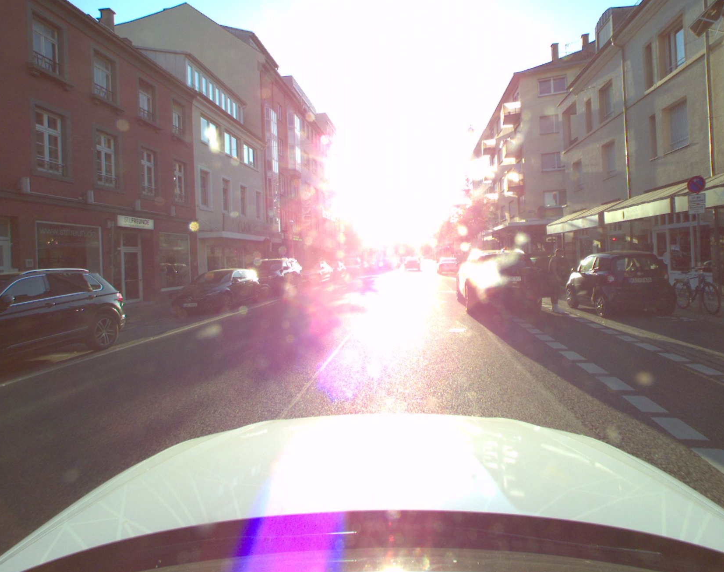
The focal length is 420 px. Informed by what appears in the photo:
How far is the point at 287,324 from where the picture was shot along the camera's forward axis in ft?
34.2

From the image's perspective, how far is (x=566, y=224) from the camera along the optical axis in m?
21.7

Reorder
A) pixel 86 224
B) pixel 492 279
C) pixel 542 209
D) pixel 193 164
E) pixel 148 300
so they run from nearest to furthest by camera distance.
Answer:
pixel 492 279
pixel 86 224
pixel 148 300
pixel 193 164
pixel 542 209

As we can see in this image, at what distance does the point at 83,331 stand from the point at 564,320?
991cm

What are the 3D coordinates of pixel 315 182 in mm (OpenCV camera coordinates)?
(-4973, -11007, 45106)

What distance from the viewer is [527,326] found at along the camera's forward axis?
9067 millimetres

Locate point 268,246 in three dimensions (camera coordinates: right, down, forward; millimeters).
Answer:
(-5476, -2320, 25017)

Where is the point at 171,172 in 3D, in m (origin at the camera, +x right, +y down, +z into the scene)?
(-8.52, -5.03, 19.00)

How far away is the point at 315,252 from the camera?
45076 millimetres

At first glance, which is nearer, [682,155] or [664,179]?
[682,155]

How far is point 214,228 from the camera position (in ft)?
69.4

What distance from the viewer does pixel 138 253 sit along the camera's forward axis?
17.8m

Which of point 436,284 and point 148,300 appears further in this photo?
point 436,284

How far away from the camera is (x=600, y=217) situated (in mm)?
20197

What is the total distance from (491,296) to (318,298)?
816 cm

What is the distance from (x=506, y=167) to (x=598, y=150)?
22.1 m

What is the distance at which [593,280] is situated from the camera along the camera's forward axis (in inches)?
410

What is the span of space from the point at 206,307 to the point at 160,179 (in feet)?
24.5

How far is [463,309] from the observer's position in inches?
463

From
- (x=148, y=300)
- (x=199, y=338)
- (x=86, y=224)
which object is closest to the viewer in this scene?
(x=199, y=338)

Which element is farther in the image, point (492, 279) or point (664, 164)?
point (664, 164)

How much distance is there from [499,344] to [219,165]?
20.8 meters

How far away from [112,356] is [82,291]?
158 cm
